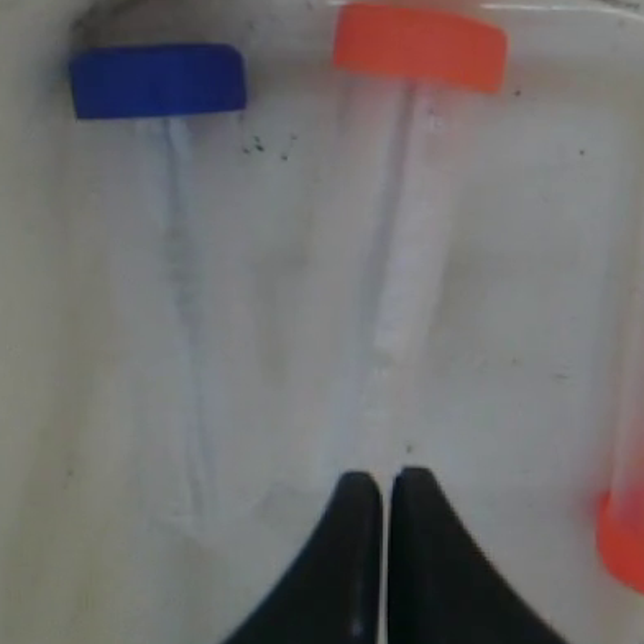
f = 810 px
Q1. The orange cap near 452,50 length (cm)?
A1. 3 cm end to end.

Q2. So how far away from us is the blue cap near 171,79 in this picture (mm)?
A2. It's roughly 156 mm from the lens.

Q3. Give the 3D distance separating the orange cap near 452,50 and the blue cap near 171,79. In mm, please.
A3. Best guess: 55 mm.

